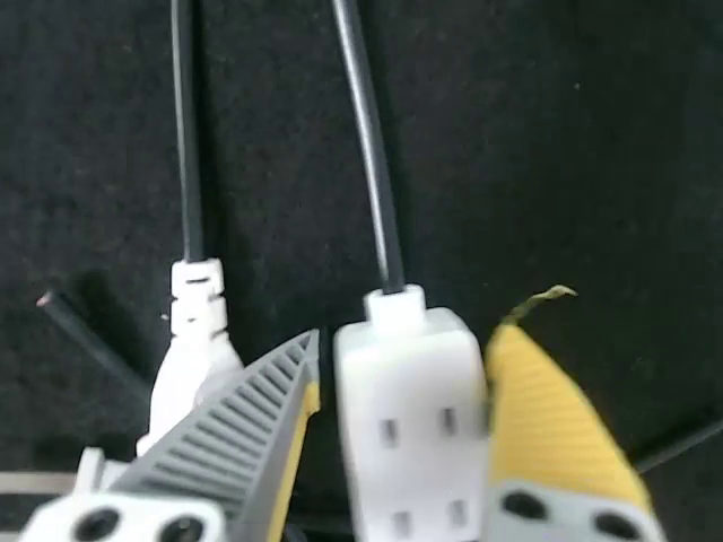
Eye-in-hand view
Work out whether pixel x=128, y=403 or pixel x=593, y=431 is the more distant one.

pixel x=128, y=403

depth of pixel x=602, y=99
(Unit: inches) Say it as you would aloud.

five inches

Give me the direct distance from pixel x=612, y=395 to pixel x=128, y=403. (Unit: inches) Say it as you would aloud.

five inches

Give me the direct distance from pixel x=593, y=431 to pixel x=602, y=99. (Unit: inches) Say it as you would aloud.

three inches

